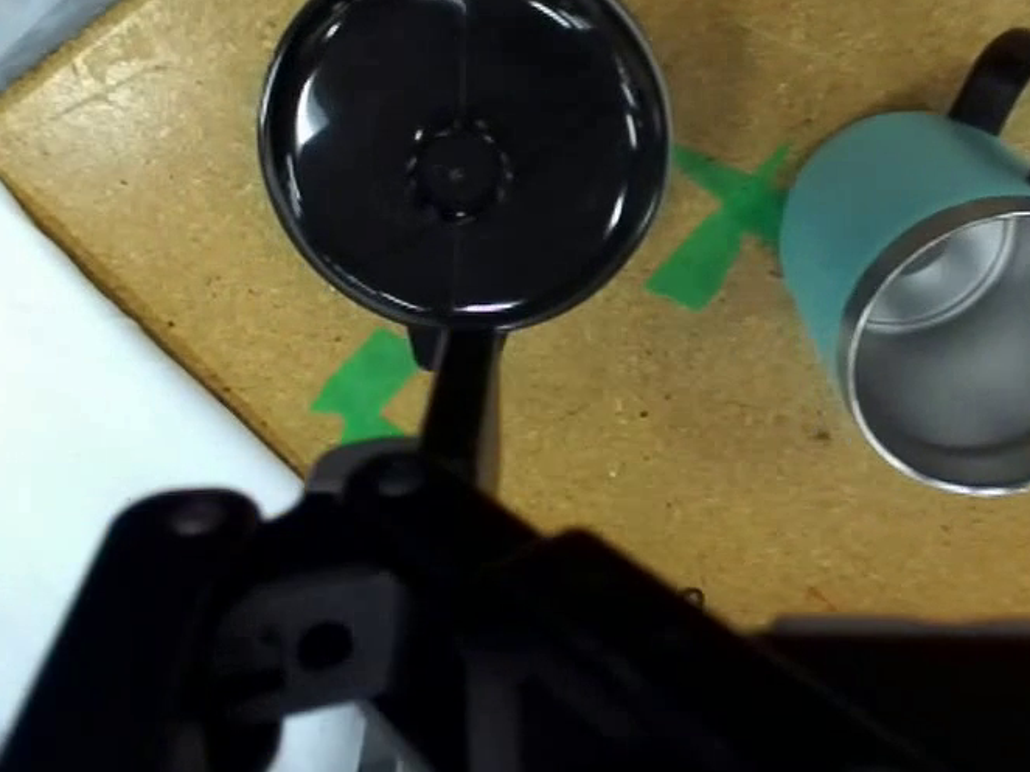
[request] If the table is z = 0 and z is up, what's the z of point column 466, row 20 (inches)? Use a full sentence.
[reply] Relative to the table, the height of point column 466, row 20 is 3.2 in.
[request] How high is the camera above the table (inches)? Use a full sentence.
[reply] The lens's height over the table is 15.6 in.
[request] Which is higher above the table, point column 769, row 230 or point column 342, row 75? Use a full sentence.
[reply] The one that's higher is point column 342, row 75.
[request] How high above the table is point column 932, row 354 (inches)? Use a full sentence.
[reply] Relative to the table, the height of point column 932, row 354 is 2.0 in.
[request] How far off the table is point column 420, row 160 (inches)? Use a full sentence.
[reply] Measured up from the table, point column 420, row 160 is at 3.3 in.
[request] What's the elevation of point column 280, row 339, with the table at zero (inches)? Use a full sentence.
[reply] Relative to the table, the height of point column 280, row 339 is 0.0 in.
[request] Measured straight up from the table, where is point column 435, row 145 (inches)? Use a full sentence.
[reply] Measured up from the table, point column 435, row 145 is at 3.3 in.
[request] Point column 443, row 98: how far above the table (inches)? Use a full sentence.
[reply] Relative to the table, the height of point column 443, row 98 is 3.3 in.
